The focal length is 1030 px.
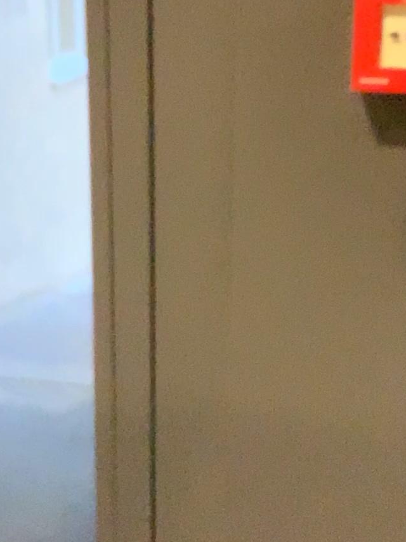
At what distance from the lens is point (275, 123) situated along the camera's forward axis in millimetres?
853

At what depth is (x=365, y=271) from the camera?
2.86 ft

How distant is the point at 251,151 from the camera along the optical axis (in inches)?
34.1

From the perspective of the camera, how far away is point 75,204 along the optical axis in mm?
3418

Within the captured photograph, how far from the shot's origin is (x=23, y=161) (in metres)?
3.43

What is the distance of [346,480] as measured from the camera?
36.6 inches

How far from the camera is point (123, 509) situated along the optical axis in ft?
3.31

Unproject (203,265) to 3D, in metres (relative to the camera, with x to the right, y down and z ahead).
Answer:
(0.00, 0.00, 0.91)

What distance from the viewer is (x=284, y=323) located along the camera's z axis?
2.96ft

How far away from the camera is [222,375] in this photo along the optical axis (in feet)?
3.07
